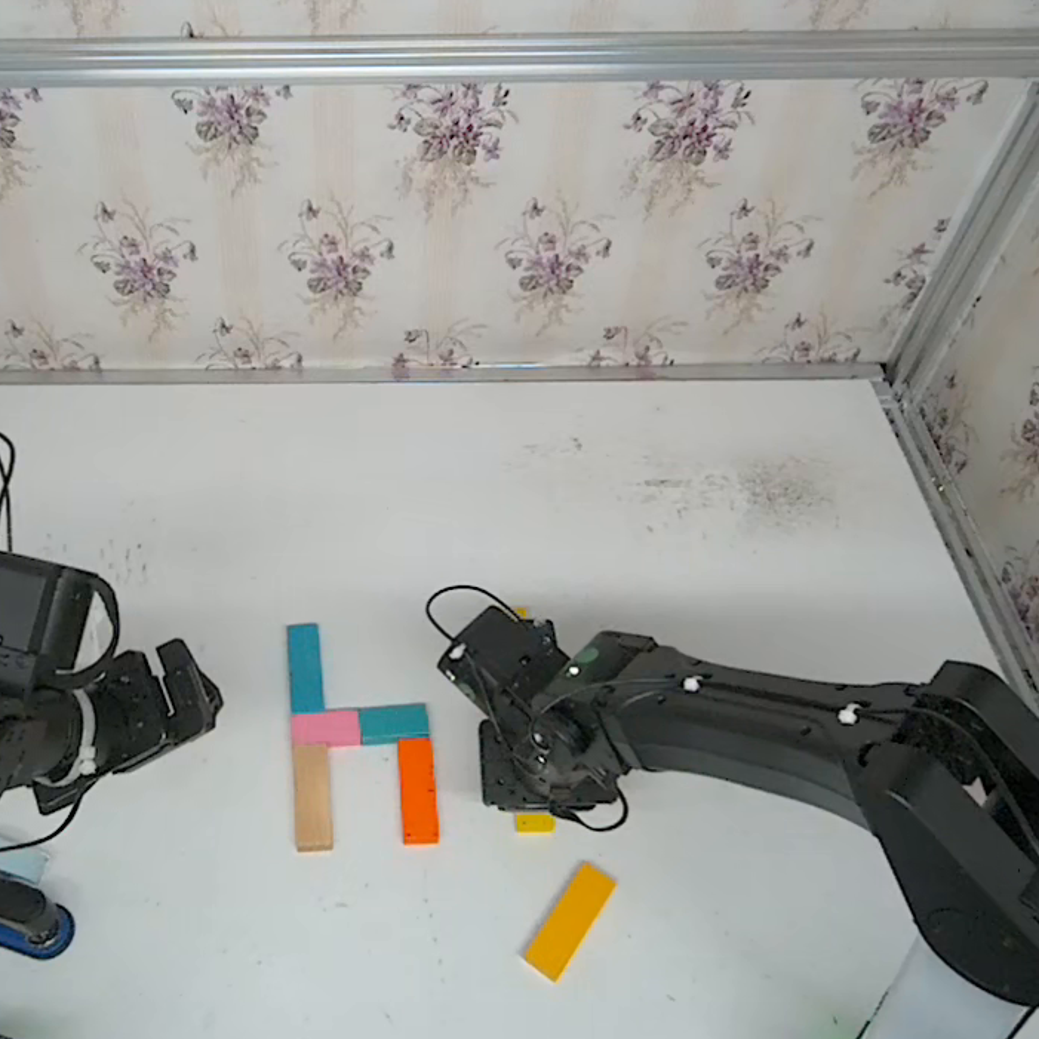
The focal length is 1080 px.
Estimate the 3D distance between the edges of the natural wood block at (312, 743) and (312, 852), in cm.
9.1
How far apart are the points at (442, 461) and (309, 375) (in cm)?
21.1
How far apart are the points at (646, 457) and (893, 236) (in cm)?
34.8
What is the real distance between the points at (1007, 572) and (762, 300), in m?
0.380
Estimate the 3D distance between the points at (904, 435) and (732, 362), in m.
0.202
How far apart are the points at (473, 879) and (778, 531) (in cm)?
48.6
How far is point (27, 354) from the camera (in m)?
1.243
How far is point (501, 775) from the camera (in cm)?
82.3
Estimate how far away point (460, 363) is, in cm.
127.1
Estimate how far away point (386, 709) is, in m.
0.950
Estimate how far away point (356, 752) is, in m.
0.939
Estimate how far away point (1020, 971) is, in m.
0.473
